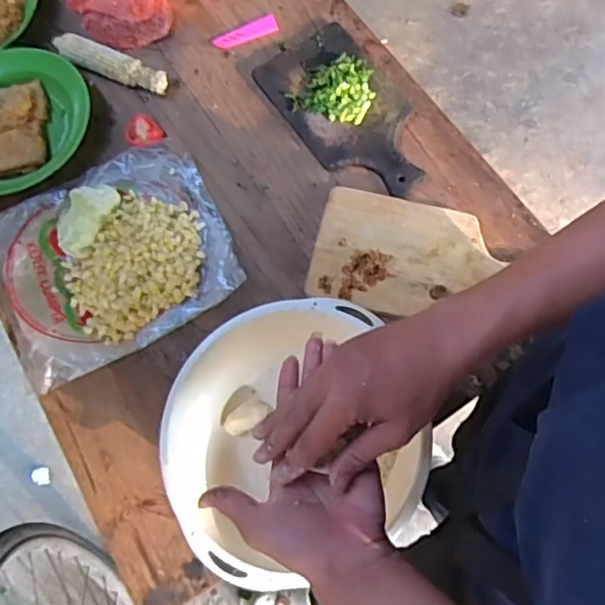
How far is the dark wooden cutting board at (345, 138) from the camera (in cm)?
75.9
